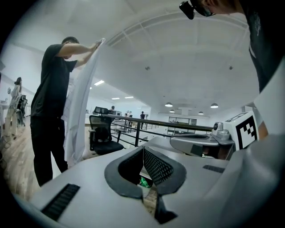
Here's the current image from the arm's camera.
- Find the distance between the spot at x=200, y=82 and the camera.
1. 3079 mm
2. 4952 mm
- 1.
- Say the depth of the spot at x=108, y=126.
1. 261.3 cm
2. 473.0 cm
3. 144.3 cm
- 3.
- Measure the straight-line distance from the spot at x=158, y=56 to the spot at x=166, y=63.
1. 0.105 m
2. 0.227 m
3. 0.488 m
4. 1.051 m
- 3.
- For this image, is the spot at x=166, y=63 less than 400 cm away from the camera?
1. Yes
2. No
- 1.
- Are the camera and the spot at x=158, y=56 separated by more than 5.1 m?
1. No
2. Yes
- 1.
